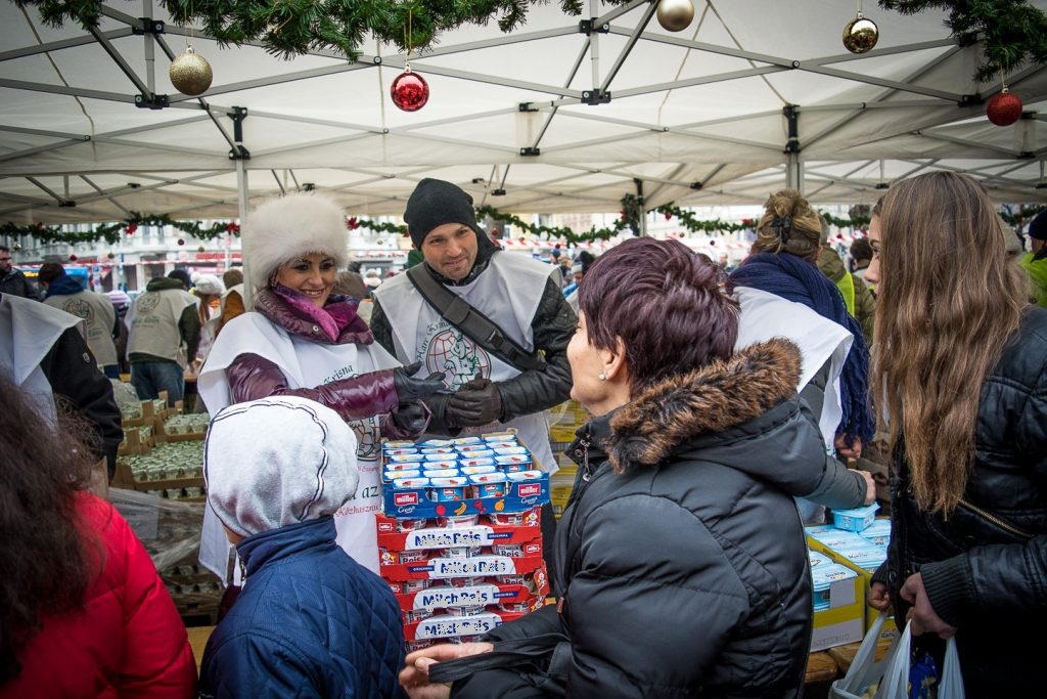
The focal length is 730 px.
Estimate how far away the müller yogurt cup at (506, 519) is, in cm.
187.9
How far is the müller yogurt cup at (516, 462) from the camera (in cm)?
192.6
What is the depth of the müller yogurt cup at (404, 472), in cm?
190.1
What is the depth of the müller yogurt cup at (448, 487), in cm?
181.4
